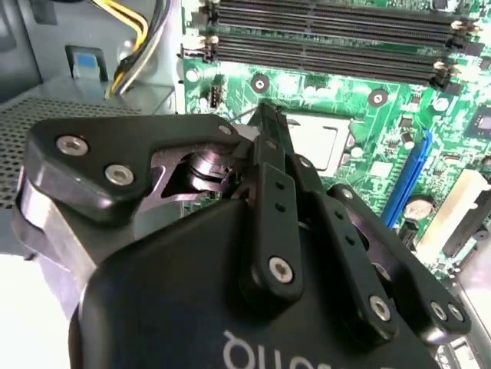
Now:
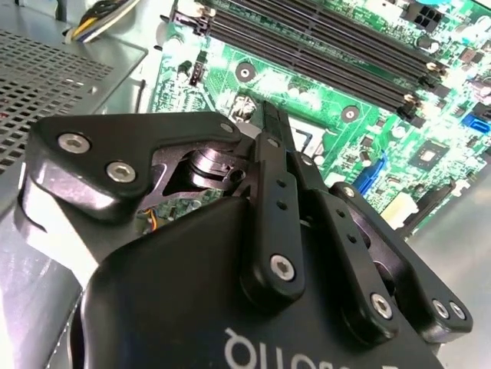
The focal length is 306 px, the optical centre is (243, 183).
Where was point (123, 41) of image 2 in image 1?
[153, 84]
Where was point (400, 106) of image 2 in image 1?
[432, 77]
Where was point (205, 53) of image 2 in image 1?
[221, 76]
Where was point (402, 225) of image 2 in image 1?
[475, 206]
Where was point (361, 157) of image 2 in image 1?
[403, 140]
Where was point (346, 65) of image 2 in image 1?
[358, 51]
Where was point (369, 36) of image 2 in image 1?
[373, 15]
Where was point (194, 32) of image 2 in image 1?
[203, 61]
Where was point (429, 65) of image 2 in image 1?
[454, 25]
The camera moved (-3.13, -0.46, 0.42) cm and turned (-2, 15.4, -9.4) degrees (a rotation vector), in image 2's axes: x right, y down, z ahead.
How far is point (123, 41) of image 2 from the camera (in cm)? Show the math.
In image 1: (153, 84)
Lens distortion: small
With the camera's turn undone = (153, 84) rotated by (2, -15.4, 9.4) degrees = (74, 37)
Shift in x = 74 − 123 = -49 px
Pixels from centre = 74 − 243 = -169 px
Depth = (focal length × move right − pixels from centre × move ahead) ÷ shift = (306 × (-3.13) − (-169) × 0.42) ÷ (-49) = (-957.78 − (-70.98)) ÷ (-49) = -886.8 ÷ (-49) = 18.1 cm
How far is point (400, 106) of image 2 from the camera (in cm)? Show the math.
In image 1: (432, 77)
Lens distortion: small
With the camera's turn undone = (432, 77) rotated by (2, -15.4, 9.4) degrees = (347, 101)
Shift in x = 347 − 400 = -53 px
Pixels from centre = 347 − 243 = 104 px
Depth = (focal length × move right − pixels from centre × move ahead) ÷ shift = (306 × (-3.13) − 104 × 0.42) ÷ (-53) = (-957.78 − 43.68) ÷ (-53) = -1001.46 ÷ (-53) = 18.9 cm
